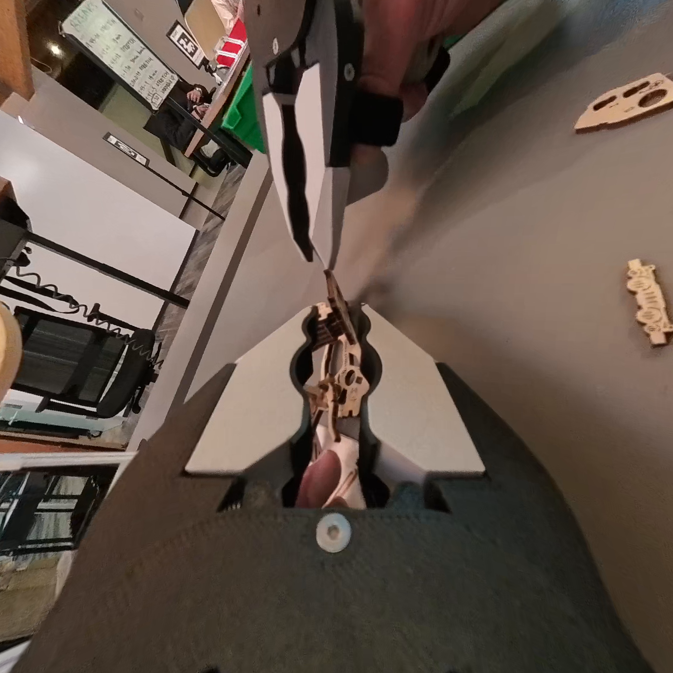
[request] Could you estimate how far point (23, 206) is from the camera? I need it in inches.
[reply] 122.5 in.
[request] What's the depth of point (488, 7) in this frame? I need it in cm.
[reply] 18.9 cm.
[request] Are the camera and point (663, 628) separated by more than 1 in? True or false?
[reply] True.
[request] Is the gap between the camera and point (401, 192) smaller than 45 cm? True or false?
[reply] True.
